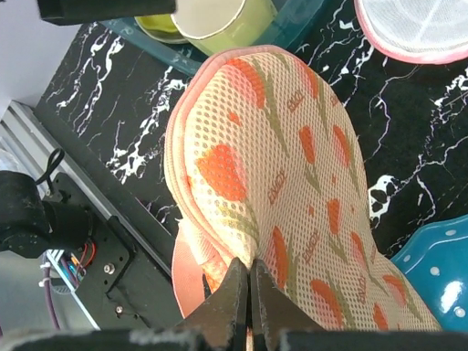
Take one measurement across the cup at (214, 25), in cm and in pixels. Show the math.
Actual size: about 8.4 cm
Edges: (175, 25), (269, 25)
Size in the image = 269 - 175 = 94 px
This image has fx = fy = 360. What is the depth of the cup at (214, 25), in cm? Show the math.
Depth = focal length * actual size / size in the image = 360 * 8.4 / 94 = 32.2 cm
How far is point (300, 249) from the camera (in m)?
0.166
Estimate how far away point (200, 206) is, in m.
0.134
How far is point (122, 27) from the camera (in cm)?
39.6
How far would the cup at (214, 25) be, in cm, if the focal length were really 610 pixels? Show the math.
Depth = focal length * actual size / size in the image = 610 * 8.4 / 94 = 54.5 cm
